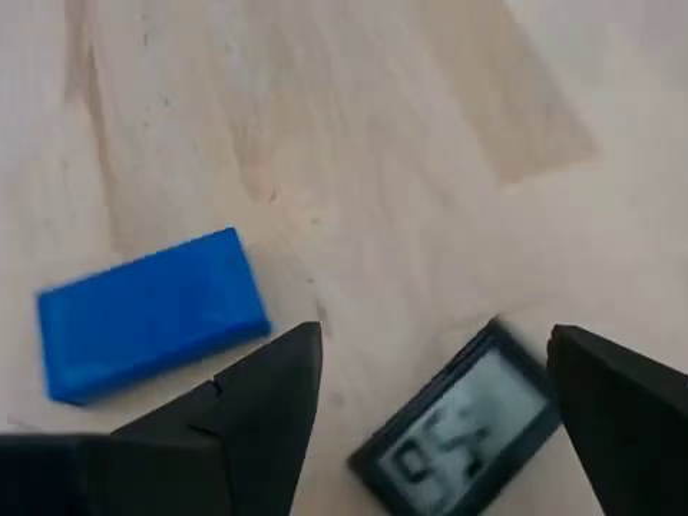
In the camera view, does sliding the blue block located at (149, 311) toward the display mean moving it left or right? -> right
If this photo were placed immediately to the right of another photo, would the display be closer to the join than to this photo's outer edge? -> no
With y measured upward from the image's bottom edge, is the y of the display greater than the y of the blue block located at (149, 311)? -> no
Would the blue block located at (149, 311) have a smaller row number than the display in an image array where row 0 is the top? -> yes
